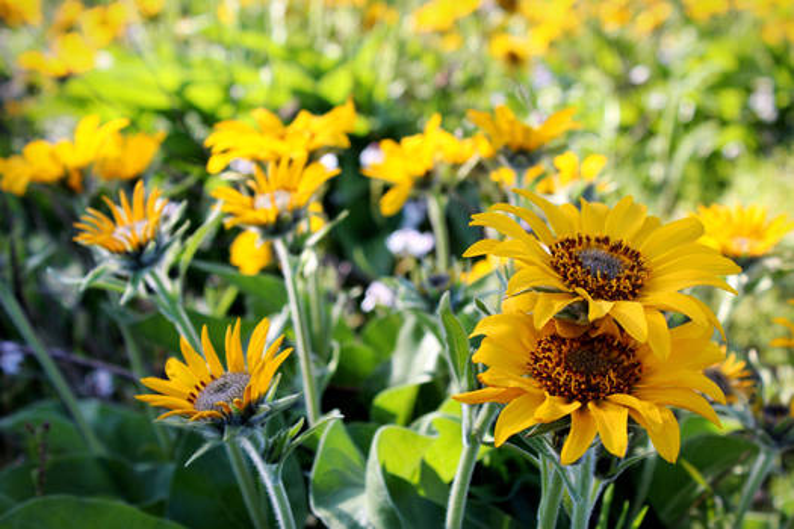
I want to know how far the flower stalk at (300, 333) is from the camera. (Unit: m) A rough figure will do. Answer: 0.36 m or so.
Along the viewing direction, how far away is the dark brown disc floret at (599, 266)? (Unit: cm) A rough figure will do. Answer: Approximately 28 cm.
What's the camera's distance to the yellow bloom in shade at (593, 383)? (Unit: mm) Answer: 273 mm or so.
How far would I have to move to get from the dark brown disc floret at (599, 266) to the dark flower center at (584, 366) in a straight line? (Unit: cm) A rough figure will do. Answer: I get 3 cm.
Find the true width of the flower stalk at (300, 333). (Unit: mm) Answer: Roughly 5 mm.
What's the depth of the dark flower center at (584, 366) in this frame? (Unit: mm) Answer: Approximately 276 mm.
